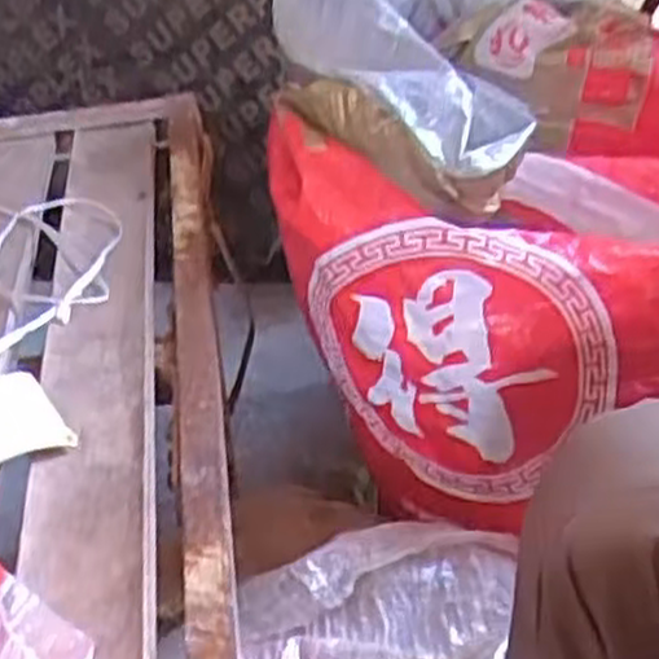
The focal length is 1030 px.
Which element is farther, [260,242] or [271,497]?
[260,242]

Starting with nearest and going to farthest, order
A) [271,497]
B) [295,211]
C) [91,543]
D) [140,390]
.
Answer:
[91,543] → [140,390] → [295,211] → [271,497]

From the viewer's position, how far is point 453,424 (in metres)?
0.657

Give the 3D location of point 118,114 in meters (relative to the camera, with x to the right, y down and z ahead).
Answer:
(-0.159, -0.161, 0.793)

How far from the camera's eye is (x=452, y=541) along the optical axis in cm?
65.4

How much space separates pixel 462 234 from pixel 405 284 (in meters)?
0.049

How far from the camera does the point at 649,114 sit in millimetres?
715

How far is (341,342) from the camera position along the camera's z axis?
67.0cm

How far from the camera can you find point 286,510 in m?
0.831

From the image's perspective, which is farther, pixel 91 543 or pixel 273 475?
pixel 273 475

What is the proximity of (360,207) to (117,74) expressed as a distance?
0.781 metres

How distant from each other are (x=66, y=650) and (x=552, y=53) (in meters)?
0.524

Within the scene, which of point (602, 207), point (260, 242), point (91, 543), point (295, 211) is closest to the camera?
point (91, 543)

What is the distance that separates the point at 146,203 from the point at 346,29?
6.72 inches

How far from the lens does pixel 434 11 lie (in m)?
0.791

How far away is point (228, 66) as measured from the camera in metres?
1.287

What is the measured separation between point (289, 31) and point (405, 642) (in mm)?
387

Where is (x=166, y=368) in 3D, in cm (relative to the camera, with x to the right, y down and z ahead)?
(-9.0, 2.2, 57.1)

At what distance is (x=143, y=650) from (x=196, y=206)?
0.339 metres

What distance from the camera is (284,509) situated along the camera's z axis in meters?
0.835

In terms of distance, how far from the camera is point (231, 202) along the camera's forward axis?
120.0cm

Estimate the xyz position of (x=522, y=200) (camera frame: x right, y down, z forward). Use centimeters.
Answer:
(12.5, -8.3, 67.4)

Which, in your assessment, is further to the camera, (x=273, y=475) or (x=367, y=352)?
(x=273, y=475)
